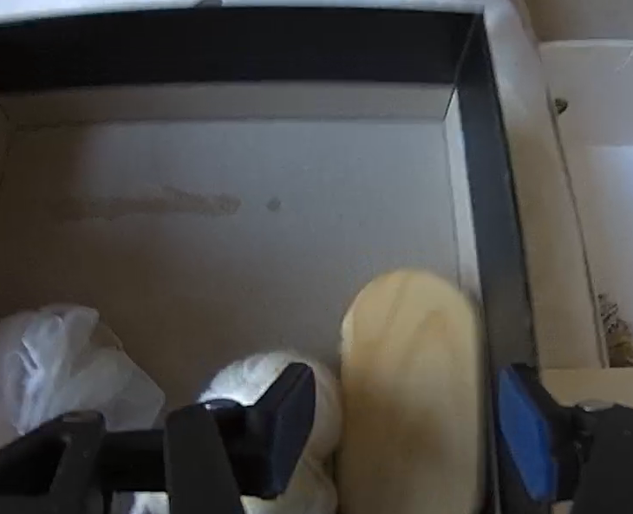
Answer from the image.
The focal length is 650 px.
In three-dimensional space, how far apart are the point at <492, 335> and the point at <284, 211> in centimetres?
That's roughly 9.4 centimeters.

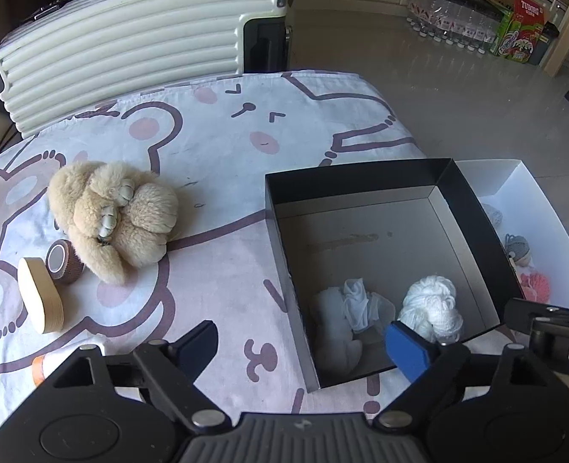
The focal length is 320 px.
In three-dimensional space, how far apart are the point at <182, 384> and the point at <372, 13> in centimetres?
That's roughly 149.7 centimeters.

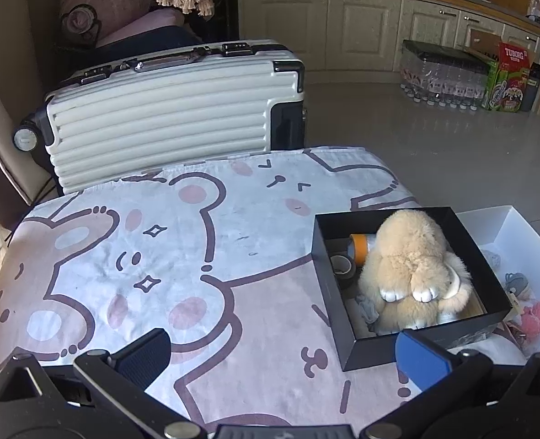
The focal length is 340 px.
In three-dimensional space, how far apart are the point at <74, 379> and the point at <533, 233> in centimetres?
That's roughly 77.8 centimeters.

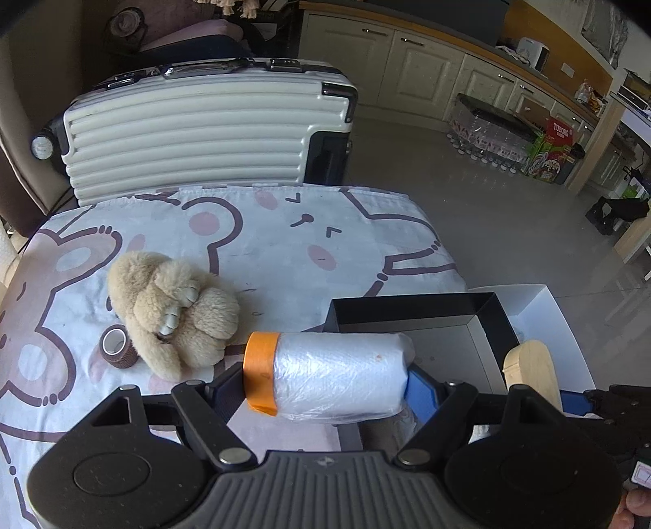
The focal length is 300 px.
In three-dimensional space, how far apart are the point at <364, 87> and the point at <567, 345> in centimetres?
That's roughly 117.5 centimeters.

